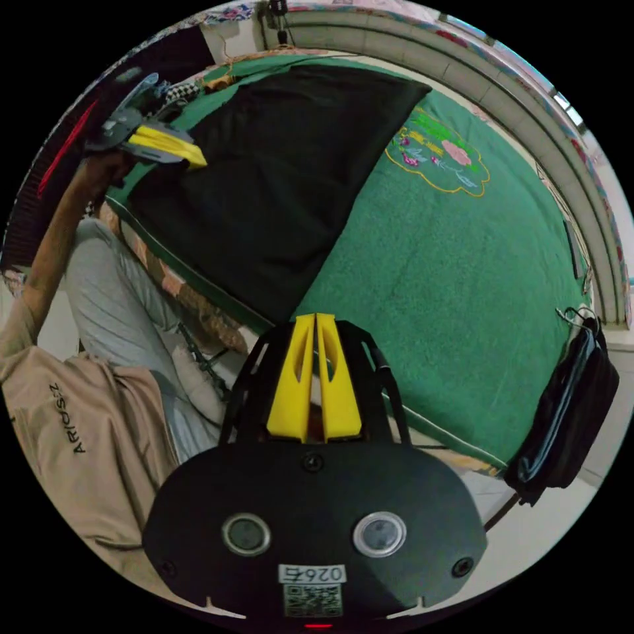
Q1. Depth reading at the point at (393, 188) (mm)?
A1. 192

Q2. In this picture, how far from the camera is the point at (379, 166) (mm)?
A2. 169

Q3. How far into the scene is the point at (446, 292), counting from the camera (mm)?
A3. 170

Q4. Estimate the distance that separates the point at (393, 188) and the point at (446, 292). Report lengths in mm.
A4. 147

